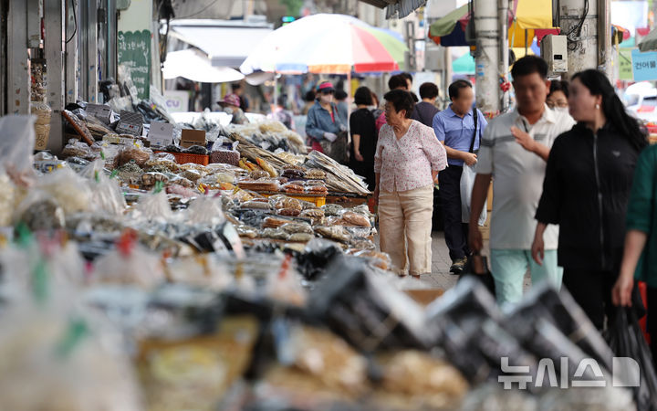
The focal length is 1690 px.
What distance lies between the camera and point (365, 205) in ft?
51.7

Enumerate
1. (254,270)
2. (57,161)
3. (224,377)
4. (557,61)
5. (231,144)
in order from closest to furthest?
(224,377) < (254,270) < (57,161) < (557,61) < (231,144)

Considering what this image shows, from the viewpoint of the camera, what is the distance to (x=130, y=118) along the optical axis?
20.9m

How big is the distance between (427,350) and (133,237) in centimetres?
237

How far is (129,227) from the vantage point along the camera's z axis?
23.2ft

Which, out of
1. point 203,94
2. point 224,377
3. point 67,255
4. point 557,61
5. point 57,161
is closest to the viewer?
point 224,377

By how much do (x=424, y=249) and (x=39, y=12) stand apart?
169 inches

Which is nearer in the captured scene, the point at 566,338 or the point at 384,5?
the point at 566,338

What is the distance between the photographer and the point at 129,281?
4598 millimetres

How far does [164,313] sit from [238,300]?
203 mm

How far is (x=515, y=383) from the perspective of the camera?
4.50 m

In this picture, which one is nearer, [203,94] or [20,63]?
[20,63]

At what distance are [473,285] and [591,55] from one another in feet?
44.0

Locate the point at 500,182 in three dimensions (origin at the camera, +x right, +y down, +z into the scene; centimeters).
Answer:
(109, -15, 1068)

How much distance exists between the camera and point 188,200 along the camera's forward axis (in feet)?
40.0

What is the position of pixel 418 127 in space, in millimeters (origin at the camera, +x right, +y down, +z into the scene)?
(845, -733, 15883)

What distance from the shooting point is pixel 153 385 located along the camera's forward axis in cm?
376

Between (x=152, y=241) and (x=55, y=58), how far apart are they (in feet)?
37.8

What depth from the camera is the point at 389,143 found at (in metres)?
16.0

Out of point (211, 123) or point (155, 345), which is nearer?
point (155, 345)

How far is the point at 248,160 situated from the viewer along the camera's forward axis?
69.4ft

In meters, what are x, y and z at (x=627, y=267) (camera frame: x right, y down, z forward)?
(1.37, 0.28, 7.73)

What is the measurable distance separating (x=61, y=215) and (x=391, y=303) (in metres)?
2.94
